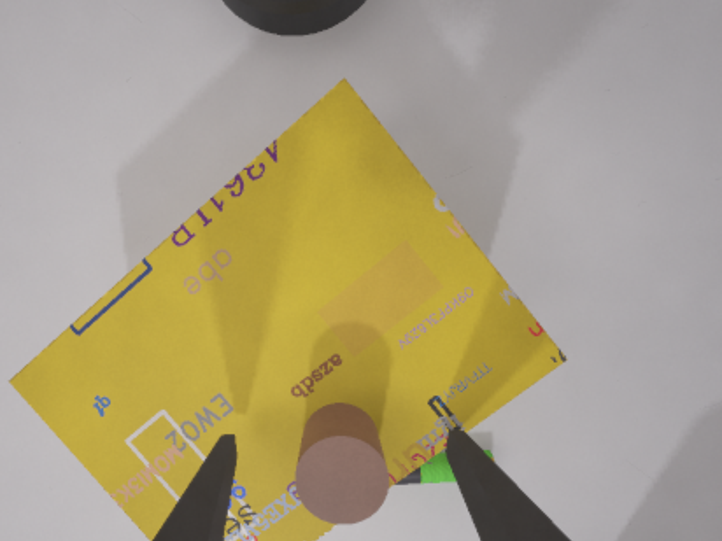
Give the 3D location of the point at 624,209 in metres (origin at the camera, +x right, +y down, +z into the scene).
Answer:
(0.121, -0.027, 0.218)

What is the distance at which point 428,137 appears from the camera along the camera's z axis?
211 mm

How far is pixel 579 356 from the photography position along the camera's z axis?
21.8cm

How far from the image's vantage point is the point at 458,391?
124 mm

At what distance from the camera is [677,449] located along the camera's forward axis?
22.2cm

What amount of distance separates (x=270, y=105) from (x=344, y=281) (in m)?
0.124

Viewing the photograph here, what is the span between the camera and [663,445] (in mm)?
221

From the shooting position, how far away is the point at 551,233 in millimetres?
216

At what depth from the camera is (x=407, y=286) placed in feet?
0.404

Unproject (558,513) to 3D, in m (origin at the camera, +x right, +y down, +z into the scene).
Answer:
(0.101, 0.128, 0.218)

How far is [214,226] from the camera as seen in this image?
4.68 inches
